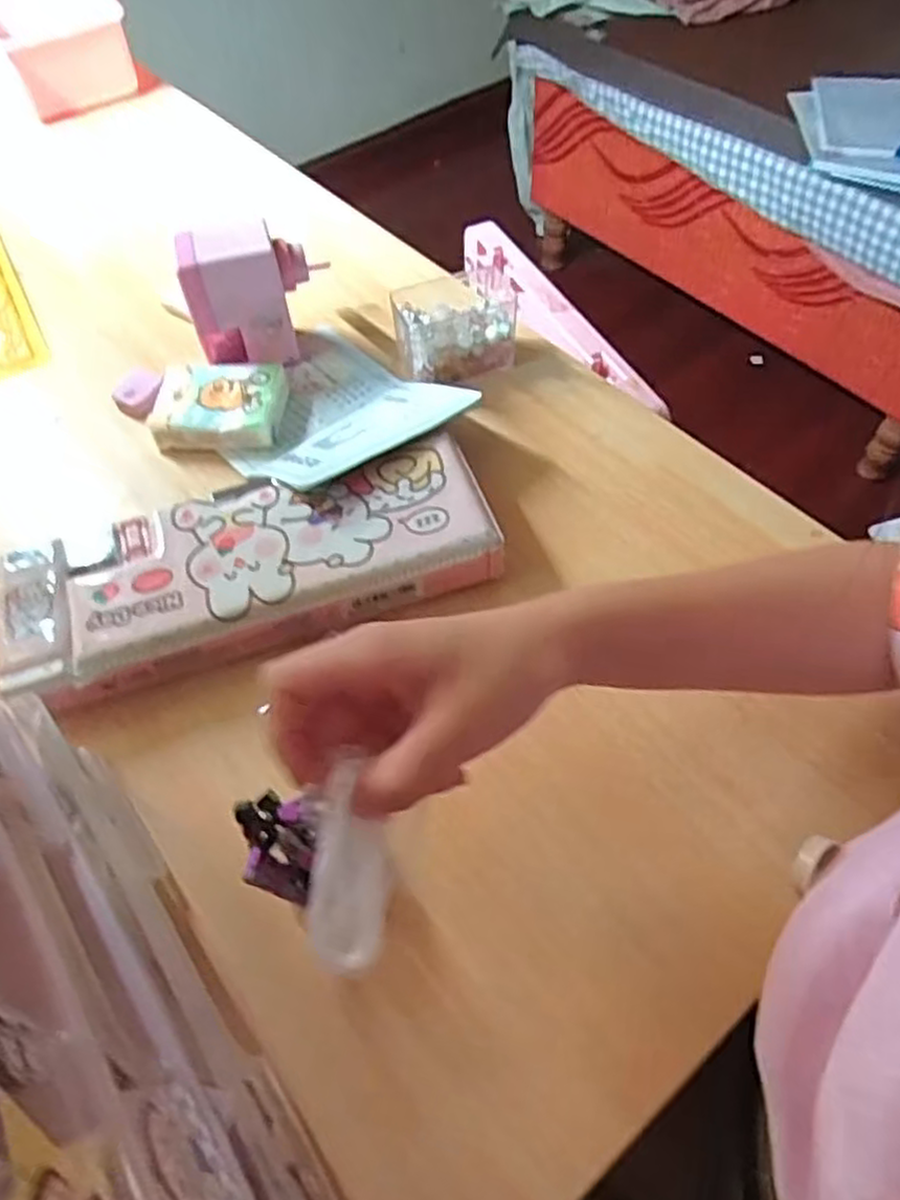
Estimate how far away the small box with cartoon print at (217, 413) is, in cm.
45.6
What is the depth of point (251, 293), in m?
0.441
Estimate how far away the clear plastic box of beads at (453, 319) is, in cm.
47.2
